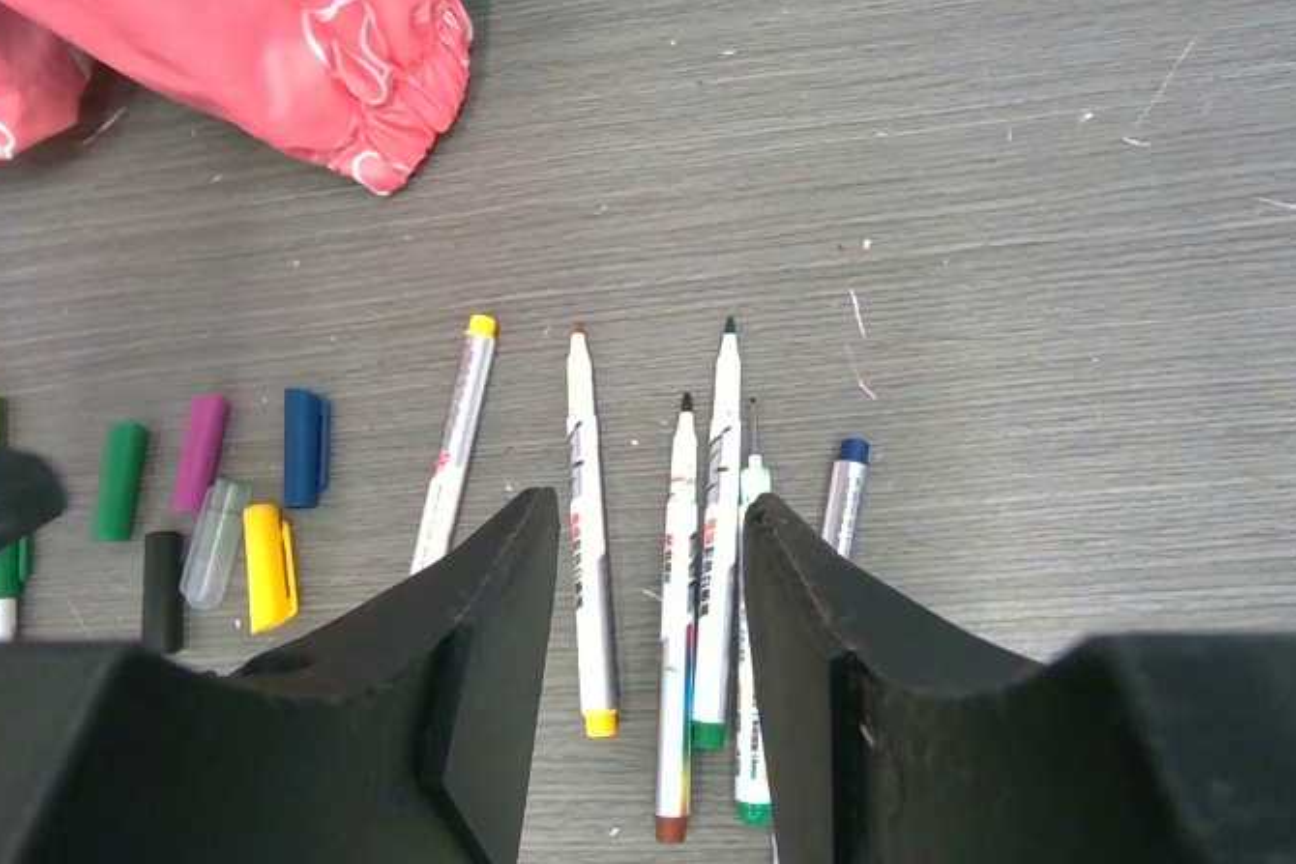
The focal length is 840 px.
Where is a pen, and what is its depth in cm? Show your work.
Location: (714, 636)
Endpoints: (707, 749), (734, 320)
Apparent size = √((734 − 707)² + (749 − 320)²) = 430 px
Physical size ≈ 13.3 cm
Depth = focal length × physical size ÷ apparent size = 840 × 13.3 ÷ 430 = 26.0 cm
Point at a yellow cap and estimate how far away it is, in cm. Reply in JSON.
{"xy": [600, 720], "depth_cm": 24.9}
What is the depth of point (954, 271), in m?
0.275
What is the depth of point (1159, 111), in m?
0.278
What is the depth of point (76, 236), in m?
0.327
